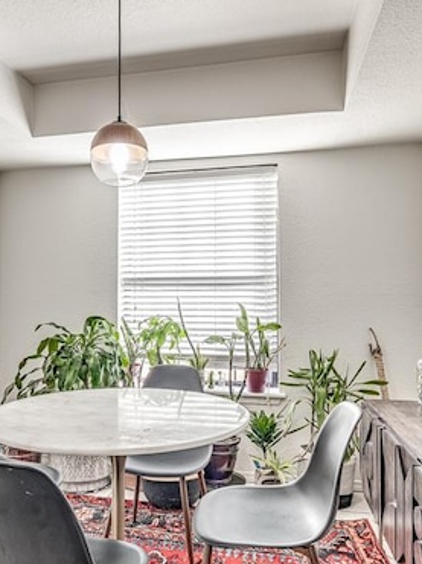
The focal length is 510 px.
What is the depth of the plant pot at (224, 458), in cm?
317.0
